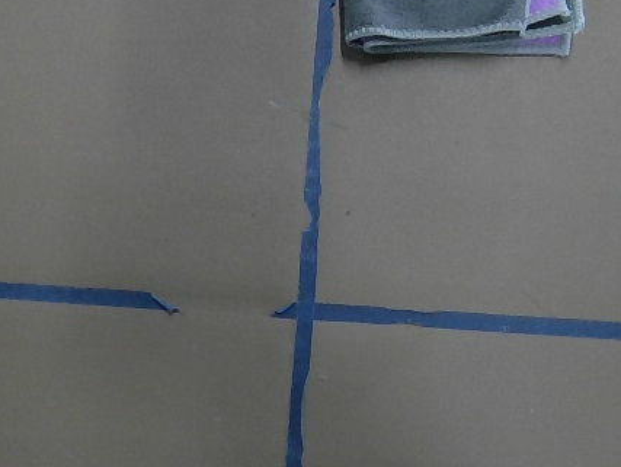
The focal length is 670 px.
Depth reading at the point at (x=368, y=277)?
38.5 centimeters
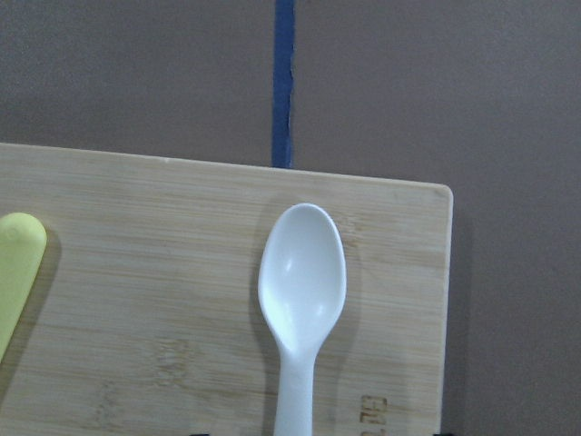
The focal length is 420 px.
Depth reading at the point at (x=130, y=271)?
17.2 centimeters
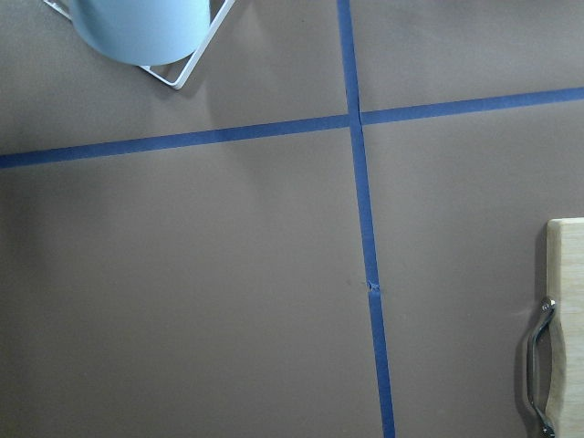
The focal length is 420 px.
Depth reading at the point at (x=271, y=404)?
34.3 centimeters
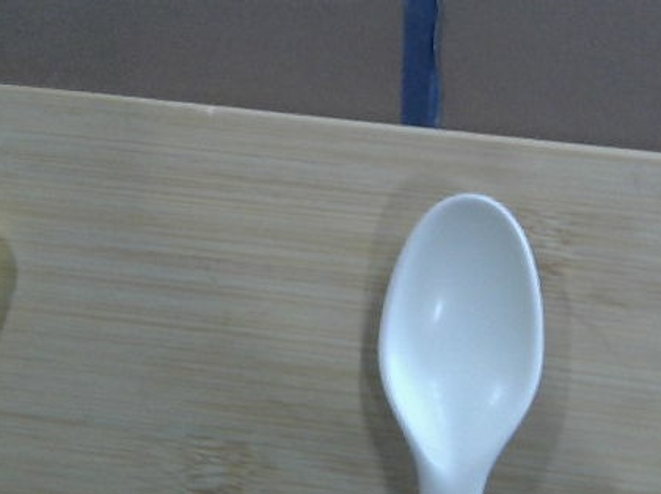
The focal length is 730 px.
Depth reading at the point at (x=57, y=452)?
16.7 centimeters
